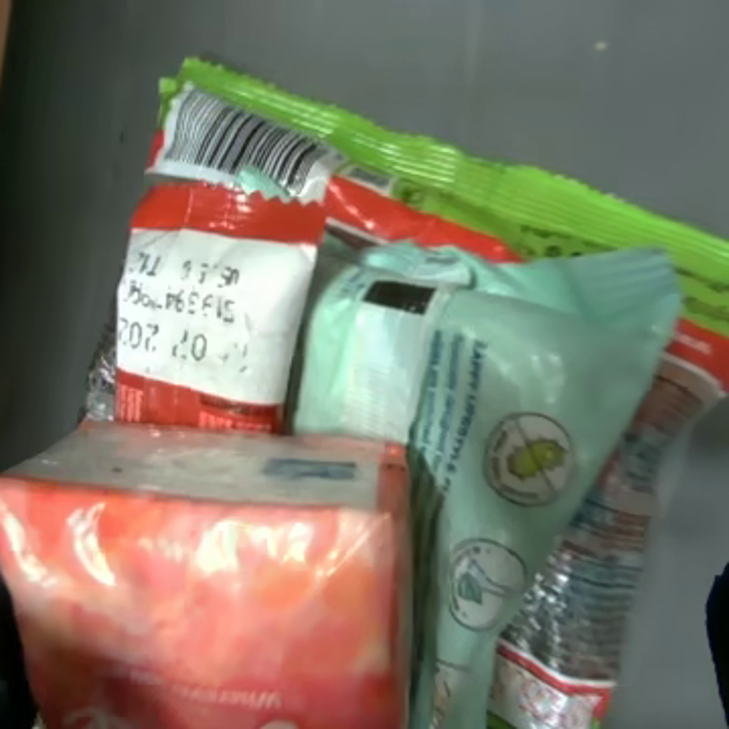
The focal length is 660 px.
Input: What horizontal direction, left or right, takes the red soft packet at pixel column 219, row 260 to the mint-green pouch in this picture?
Output: right
Input: Seen from the wrist camera, is moving the mint-green pouch toward the barcode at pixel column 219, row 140 a move to the right or to the left?
Output: left
Input: Should the barcode go down or up in the frame in order to reach the red soft packet?
Output: down
